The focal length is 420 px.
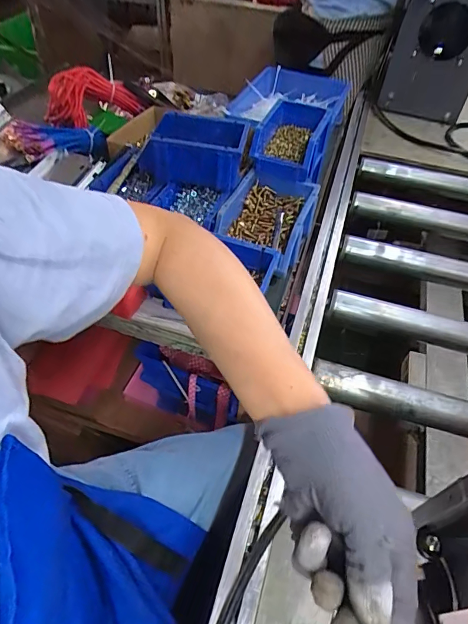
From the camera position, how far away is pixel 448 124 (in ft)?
3.38

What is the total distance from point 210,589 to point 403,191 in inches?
33.20

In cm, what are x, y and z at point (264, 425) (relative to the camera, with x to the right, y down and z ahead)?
(2.1, 7.8, 29.1)

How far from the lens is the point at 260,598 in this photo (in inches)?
15.63

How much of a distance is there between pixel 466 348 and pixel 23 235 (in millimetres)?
648

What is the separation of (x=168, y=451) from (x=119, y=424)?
1.068ft

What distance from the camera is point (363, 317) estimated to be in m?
0.69

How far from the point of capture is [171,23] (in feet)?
5.68

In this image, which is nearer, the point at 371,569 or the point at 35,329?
the point at 371,569

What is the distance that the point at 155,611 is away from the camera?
0.47 m

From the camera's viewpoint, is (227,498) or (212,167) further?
(212,167)

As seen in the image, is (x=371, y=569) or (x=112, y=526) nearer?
(x=371, y=569)

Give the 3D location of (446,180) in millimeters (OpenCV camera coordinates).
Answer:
(465, -287, 928)

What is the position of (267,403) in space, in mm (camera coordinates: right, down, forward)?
(23, 65, 299)

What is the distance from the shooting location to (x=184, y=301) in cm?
34.7

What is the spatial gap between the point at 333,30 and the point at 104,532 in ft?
4.19

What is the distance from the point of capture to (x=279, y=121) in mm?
768

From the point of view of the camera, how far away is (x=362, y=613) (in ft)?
0.80

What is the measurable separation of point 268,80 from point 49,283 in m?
0.99

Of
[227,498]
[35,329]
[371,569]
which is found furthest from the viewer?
[227,498]

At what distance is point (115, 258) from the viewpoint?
1.049 ft

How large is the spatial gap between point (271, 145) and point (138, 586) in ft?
2.25

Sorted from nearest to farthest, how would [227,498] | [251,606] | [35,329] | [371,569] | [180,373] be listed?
[371,569] → [35,329] → [251,606] → [227,498] → [180,373]
